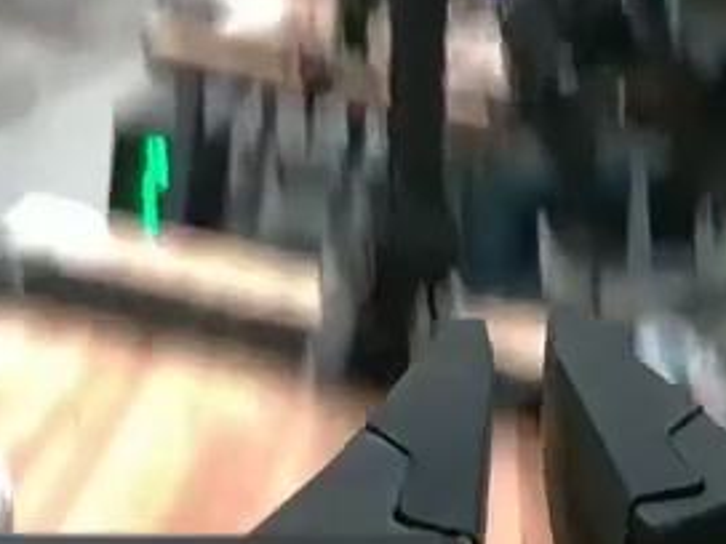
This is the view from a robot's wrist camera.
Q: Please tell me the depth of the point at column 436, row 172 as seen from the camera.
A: Roughly 71.5 centimetres.
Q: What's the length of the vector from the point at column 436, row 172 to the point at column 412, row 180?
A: Roughly 2.1 centimetres.
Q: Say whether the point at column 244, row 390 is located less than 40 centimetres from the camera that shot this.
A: No.
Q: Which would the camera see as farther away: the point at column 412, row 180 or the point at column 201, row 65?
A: The point at column 201, row 65.
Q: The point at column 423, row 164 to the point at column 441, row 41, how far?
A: Roughly 10.2 centimetres.
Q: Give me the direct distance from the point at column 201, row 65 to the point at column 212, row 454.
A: Roughly 123.2 centimetres.
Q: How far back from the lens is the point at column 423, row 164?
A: Roughly 71.4 centimetres.
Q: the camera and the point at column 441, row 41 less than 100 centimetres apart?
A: Yes.
